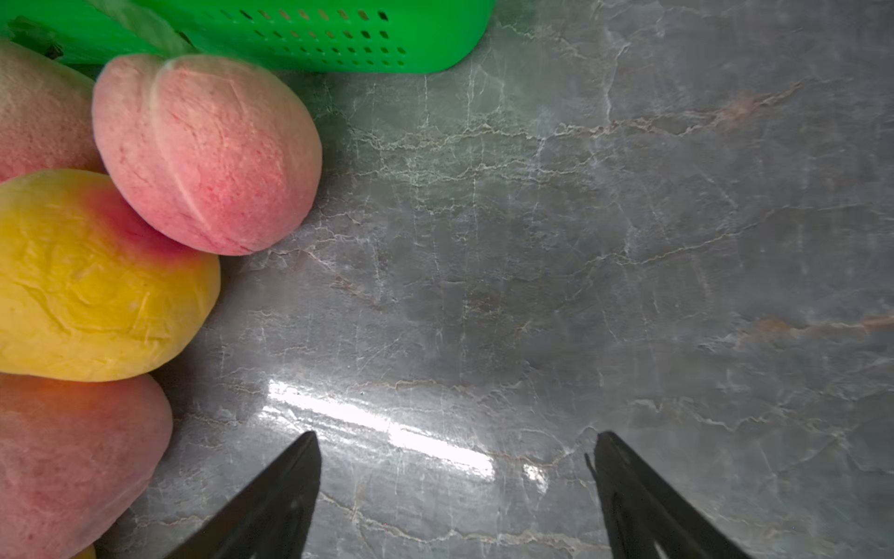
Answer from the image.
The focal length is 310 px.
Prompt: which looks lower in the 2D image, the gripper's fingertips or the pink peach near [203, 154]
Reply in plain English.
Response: The gripper's fingertips are lower in the 2D image.

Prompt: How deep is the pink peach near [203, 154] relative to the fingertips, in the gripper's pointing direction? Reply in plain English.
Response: The axial distance from the jaws to the pink peach near [203, 154] is 4.9 cm.

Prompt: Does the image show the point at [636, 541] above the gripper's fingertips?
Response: No.

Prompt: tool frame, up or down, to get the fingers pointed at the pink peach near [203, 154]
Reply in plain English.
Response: In the gripper frame, the vertical direction toward the pink peach near [203, 154] is up.

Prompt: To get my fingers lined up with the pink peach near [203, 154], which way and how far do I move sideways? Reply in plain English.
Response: For the fingers to line up with the pink peach near [203, 154], the hand should shift 8.6 cm to the left.

